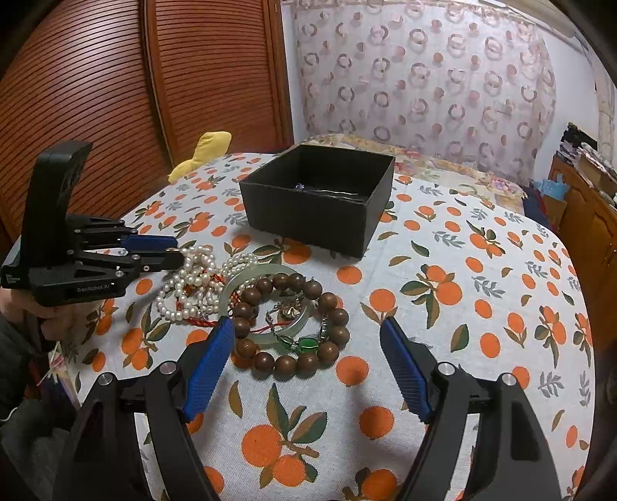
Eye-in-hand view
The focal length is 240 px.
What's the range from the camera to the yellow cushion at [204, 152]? It's roughly 57.4cm from the lens.
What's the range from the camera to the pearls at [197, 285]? It's roughly 19.1cm from the lens.
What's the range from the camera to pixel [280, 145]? It's roughly 132.2cm from the lens.
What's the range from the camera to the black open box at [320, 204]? It's roughly 19.0cm from the lens.
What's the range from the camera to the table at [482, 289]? It's roughly 16.9cm from the lens.
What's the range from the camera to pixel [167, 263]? It's roughly 18.4cm from the lens.
